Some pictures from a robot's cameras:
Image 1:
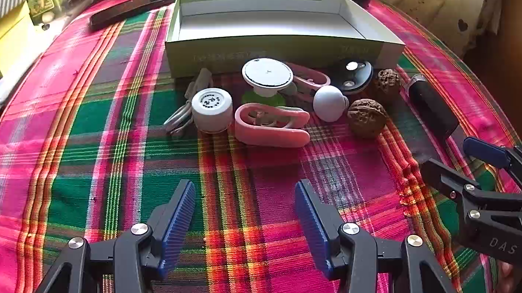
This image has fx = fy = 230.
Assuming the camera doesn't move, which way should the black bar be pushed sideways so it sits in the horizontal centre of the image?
Right
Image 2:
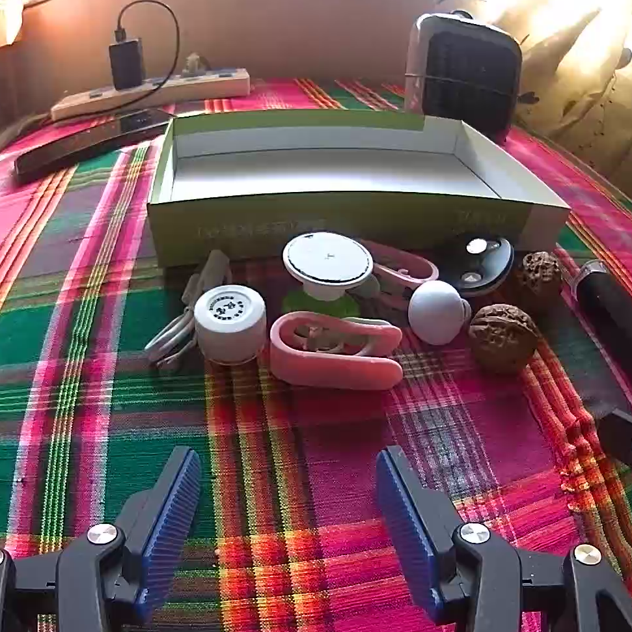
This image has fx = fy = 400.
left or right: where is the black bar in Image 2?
Left
